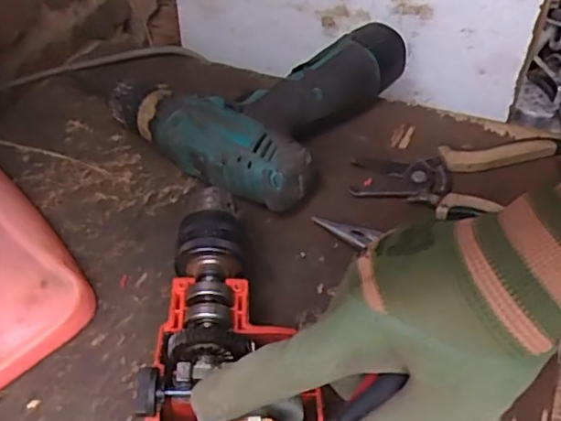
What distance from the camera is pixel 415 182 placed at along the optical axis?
42.9 centimetres

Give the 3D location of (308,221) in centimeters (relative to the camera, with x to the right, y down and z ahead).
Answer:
(2.0, 0.8, 41.7)

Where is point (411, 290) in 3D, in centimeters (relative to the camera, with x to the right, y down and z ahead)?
(5.2, 3.2, 23.4)

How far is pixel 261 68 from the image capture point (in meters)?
0.646

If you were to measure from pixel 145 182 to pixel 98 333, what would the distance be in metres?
0.134

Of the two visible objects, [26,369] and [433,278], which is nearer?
[433,278]

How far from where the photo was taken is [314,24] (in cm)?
56.7

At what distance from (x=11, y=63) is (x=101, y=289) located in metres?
0.403

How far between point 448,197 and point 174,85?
285 mm

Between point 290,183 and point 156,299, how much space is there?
0.384ft

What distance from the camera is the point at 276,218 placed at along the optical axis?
41.9cm

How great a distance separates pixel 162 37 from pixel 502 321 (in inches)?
30.32

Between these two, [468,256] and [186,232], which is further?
[186,232]

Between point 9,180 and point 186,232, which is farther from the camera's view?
point 9,180

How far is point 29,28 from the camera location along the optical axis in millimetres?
688

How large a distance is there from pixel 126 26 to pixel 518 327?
0.780 meters

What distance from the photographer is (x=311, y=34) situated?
0.579 metres

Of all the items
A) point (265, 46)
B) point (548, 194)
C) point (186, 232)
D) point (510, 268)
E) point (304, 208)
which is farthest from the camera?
point (265, 46)

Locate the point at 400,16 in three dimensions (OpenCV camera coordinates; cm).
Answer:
(10.6, -17.3, 52.3)

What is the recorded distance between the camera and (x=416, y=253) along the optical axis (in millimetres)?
250

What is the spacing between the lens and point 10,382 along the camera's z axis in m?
0.345

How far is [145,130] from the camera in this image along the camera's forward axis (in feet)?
1.498

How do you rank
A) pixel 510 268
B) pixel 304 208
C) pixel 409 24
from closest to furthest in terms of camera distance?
pixel 510 268
pixel 304 208
pixel 409 24
